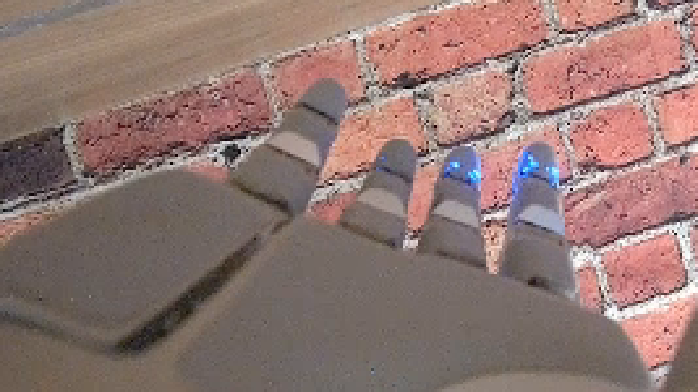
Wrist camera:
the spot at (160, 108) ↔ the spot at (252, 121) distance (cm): 9.0
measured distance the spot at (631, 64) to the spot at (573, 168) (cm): 11.9
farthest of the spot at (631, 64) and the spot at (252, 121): spot at (252, 121)
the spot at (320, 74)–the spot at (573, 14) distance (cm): 26.7
